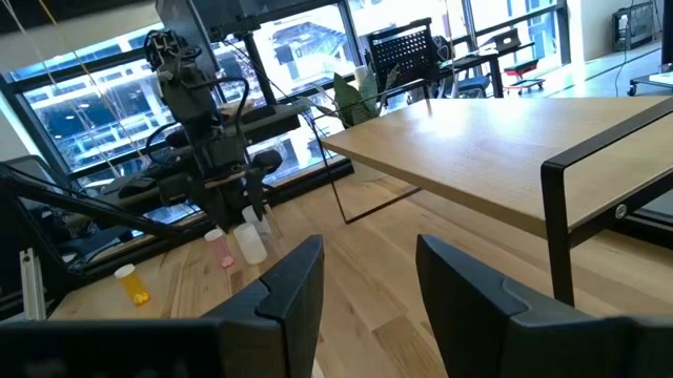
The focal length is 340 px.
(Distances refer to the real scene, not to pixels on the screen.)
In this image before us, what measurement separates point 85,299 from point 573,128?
0.770 meters

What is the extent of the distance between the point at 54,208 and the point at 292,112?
710 mm

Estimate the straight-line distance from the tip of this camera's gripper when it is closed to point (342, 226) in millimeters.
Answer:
470

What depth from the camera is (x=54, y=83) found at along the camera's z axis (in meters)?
2.819

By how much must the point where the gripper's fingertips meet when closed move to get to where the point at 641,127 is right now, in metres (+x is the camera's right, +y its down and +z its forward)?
(0.136, -0.049, 0.057)

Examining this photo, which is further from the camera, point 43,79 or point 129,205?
point 43,79

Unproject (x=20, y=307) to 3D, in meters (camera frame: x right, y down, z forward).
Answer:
(-0.626, 0.227, 0.656)

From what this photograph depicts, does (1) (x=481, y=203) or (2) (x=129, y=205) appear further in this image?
(2) (x=129, y=205)

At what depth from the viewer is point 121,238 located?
2.655 feet

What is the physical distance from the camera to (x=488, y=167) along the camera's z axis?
0.249 m

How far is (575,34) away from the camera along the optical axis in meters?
3.742

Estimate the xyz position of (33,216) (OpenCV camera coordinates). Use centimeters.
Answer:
(-57.2, 4.9, 62.2)

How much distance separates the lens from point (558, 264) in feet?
0.551

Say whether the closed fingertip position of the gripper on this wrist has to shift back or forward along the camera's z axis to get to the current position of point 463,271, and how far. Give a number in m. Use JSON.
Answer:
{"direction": "back", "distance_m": 0.032}

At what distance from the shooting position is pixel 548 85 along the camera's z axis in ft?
12.028

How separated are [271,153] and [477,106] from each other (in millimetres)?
327

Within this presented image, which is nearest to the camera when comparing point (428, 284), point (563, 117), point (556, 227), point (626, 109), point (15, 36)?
point (428, 284)

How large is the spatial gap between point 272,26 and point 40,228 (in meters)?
2.963

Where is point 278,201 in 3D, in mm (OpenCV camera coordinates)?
(-147, 25, 774)

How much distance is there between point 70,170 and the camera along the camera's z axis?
9.920 feet

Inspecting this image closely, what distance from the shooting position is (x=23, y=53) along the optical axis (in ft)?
8.875

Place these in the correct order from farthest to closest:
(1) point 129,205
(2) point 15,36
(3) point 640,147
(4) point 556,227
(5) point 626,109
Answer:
1. (2) point 15,36
2. (1) point 129,205
3. (5) point 626,109
4. (3) point 640,147
5. (4) point 556,227

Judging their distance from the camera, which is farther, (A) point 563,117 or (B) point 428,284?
(A) point 563,117

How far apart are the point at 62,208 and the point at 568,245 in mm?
785

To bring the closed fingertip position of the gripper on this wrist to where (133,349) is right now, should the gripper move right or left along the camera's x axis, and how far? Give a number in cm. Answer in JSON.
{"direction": "left", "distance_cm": 3.3}

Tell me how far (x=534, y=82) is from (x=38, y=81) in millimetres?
4621

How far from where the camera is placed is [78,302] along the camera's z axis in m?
0.602
